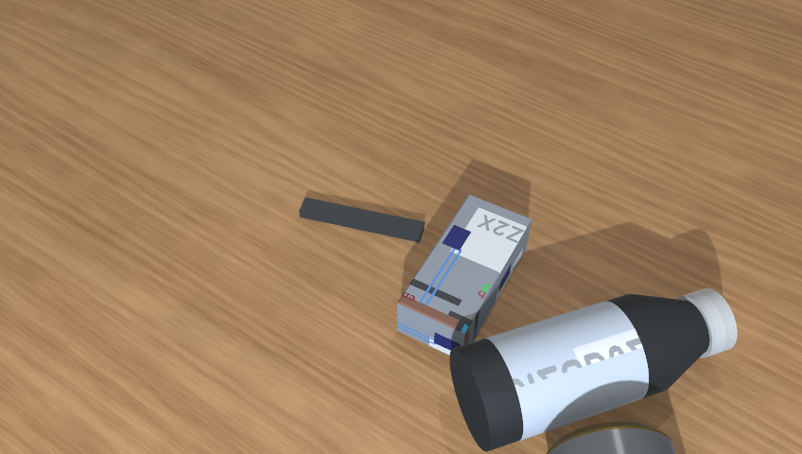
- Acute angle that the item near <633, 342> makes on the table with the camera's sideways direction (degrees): 19
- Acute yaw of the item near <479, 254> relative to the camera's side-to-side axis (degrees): 61
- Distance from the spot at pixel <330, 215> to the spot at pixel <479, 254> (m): 0.092
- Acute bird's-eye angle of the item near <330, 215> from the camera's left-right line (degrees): 15
